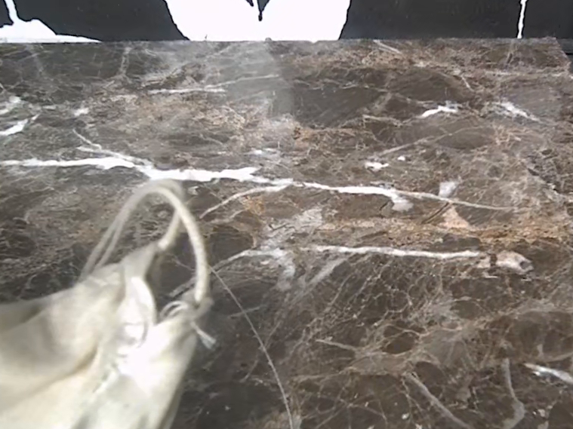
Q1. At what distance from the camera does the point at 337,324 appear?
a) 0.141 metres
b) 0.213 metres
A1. b

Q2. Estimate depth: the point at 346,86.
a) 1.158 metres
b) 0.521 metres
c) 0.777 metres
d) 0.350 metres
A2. d

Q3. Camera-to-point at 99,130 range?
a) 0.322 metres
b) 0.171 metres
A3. a

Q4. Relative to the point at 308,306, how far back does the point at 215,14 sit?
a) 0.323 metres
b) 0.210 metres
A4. b

